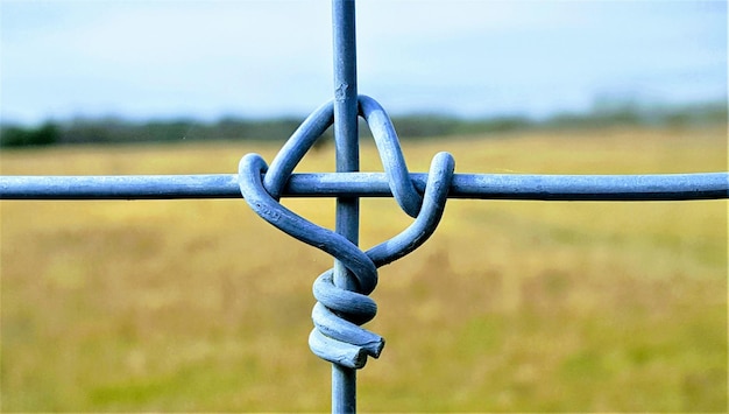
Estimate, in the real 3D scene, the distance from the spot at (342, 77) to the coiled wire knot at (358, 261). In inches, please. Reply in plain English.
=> The straight-line distance between the spot at (342, 77) and the coiled wire knot at (358, 261) is 0.8 inches.
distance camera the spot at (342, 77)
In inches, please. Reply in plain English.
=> The distance from the camera to the spot at (342, 77) is 4.6 inches.
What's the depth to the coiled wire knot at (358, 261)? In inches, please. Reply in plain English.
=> The distance from the camera to the coiled wire knot at (358, 261) comes out to 4.6 inches.
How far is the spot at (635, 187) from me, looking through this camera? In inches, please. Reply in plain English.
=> The range from the camera to the spot at (635, 187) is 4.6 inches.
